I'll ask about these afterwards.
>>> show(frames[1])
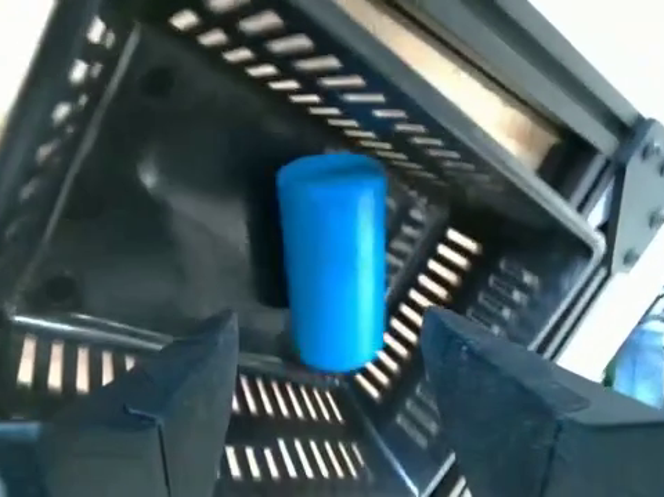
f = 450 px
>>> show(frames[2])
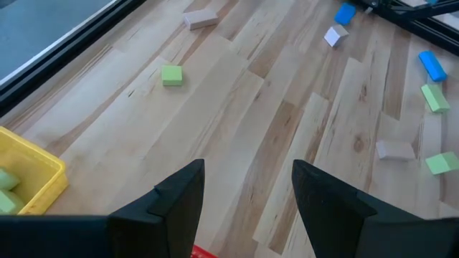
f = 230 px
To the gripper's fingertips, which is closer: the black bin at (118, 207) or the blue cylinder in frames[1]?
the blue cylinder

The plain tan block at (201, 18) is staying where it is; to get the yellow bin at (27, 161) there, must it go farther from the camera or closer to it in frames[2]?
farther

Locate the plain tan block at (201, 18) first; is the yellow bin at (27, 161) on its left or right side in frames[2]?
left

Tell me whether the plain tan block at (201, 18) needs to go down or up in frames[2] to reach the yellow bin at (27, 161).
down

